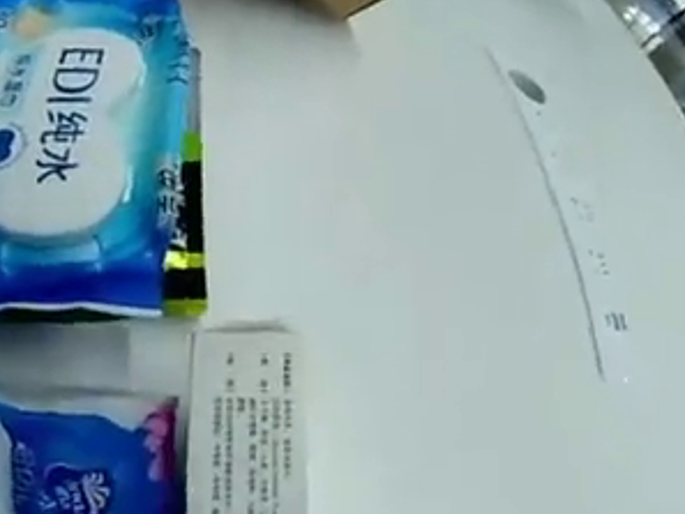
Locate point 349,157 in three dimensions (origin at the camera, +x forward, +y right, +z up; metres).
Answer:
(0.250, 0.005, 0.051)

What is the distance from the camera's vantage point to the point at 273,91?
0.252 metres

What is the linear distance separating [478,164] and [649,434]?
0.694ft

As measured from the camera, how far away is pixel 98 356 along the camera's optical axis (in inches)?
6.02

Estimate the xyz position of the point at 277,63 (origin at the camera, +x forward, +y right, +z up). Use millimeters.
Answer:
(266, -31, 114)

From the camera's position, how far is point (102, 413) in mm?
103

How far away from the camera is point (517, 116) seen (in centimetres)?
35.8

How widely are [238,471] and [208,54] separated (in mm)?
227

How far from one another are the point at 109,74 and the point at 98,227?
0.244ft

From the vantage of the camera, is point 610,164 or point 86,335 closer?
point 86,335

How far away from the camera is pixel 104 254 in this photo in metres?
0.136

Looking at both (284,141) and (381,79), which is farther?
(381,79)

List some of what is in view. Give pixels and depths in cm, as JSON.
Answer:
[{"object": "narrow white pack", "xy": [245, 503], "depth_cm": 9.4}]

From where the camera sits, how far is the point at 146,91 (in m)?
0.174

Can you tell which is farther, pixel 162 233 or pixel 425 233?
pixel 425 233

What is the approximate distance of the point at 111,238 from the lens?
0.140 metres

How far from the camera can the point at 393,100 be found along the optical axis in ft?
0.957

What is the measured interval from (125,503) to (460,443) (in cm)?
15.3
